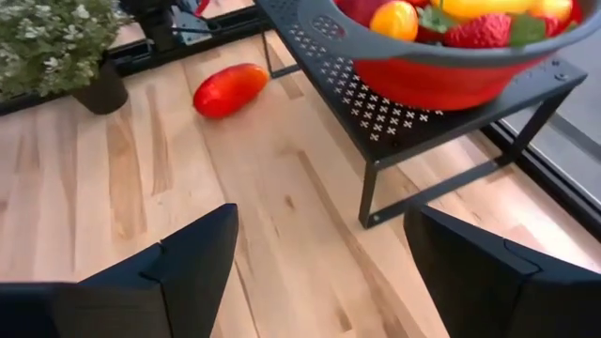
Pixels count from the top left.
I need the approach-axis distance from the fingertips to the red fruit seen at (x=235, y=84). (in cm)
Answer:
36.0 cm from the fingertips.
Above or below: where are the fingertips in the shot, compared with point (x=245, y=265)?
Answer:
In the shot, the fingertips are above point (x=245, y=265).
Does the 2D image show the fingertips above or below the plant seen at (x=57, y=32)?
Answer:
The fingertips appear below the plant seen at (x=57, y=32) in the 2D image.
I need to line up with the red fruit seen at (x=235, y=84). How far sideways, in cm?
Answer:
My estimate is 10.3 cm to the left.
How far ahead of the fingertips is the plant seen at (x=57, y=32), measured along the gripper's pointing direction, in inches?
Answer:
Approximately 11.7 in.
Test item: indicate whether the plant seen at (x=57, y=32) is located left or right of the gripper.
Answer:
The answer is left.
